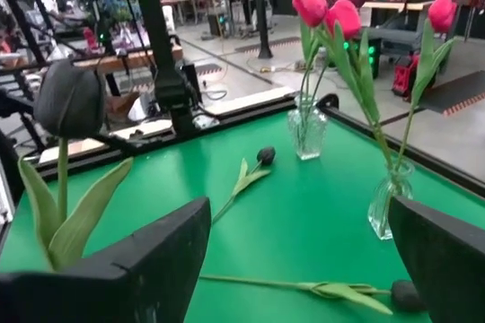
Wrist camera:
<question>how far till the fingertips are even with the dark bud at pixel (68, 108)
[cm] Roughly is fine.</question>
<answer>7 centimetres</answer>
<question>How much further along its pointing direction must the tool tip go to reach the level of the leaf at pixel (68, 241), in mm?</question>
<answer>55 millimetres</answer>
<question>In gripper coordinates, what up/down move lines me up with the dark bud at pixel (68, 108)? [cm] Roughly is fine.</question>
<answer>up: 3 centimetres</answer>
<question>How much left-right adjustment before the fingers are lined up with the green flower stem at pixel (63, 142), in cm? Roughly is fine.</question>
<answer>left: 14 centimetres</answer>
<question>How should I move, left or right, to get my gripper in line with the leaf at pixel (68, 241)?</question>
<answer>left</answer>
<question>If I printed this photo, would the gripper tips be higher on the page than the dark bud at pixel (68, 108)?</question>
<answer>no</answer>
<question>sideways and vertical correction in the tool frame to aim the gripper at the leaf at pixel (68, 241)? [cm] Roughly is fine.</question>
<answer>left: 14 centimetres and down: 5 centimetres</answer>
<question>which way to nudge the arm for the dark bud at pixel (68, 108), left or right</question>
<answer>left</answer>
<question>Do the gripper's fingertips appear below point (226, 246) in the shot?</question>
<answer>no</answer>
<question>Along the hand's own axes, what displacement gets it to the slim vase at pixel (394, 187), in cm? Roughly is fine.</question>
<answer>right: 16 centimetres, down: 12 centimetres and forward: 28 centimetres</answer>
